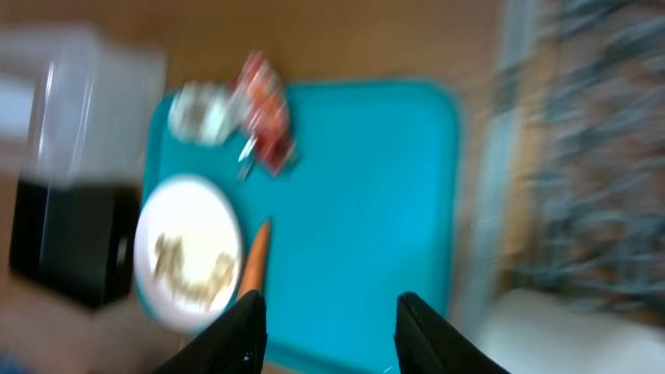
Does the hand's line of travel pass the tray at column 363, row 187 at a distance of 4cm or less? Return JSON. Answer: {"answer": false}
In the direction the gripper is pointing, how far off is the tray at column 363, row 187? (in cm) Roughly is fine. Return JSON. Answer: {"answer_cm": 25}
